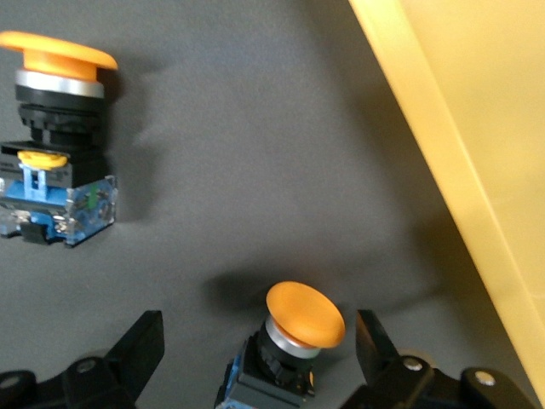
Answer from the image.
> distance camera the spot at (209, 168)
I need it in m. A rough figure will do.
0.15 meters
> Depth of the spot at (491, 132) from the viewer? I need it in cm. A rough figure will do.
15 centimeters
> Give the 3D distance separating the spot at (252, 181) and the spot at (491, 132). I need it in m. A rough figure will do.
0.11 meters
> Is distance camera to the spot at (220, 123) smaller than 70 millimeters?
no
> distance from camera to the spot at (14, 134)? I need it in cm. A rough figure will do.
15 centimeters
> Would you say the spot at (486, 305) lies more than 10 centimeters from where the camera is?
yes
